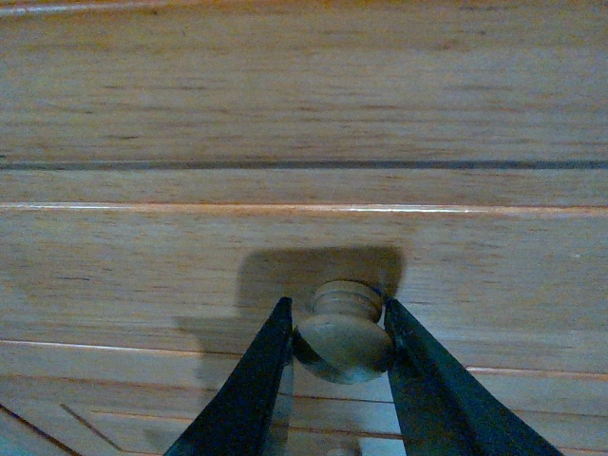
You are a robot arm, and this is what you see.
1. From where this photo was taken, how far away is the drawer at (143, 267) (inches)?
It's roughly 4.0 inches from the lens.
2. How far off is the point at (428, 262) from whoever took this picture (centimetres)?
9.0 centimetres or so.
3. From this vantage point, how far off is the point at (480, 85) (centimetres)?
The camera is 6.1 centimetres from the point at (480, 85).
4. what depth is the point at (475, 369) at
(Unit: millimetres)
It's roughly 125 millimetres from the lens.
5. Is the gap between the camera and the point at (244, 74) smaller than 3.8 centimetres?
No
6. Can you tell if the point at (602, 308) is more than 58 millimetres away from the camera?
Yes
